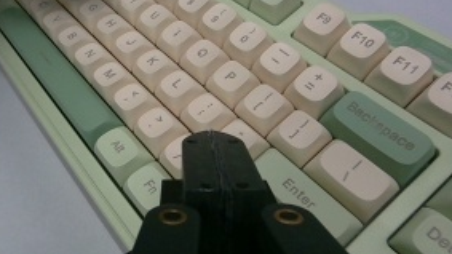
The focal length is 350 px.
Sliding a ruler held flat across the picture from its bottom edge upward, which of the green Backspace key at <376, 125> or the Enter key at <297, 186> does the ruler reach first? The Enter key.
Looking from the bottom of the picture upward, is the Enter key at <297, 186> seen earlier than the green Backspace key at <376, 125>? Yes.
